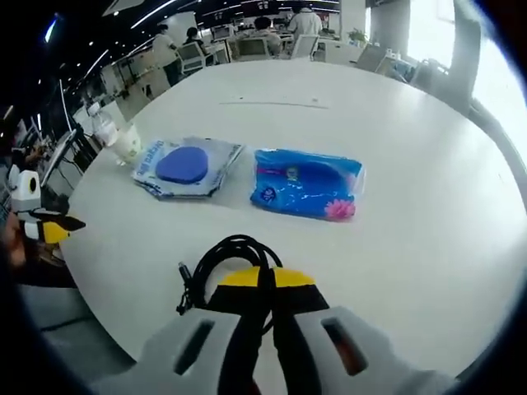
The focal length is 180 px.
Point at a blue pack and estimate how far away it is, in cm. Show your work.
Location: (307, 183)
Edges: (303, 216), (311, 153)
Apparent span = √((311 − 303)² + (216 − 153)²) = 64 px
Real span ≈ 7.7 cm
Depth = focal length × real span ÷ apparent span = 180 × 7.7 ÷ 64 = 21.7 cm
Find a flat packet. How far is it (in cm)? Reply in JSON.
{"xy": [185, 165], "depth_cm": 25.8}
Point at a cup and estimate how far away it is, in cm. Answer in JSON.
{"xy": [128, 144], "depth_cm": 25.3}
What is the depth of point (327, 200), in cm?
20.0
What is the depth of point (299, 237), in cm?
18.9
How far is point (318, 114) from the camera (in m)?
0.339
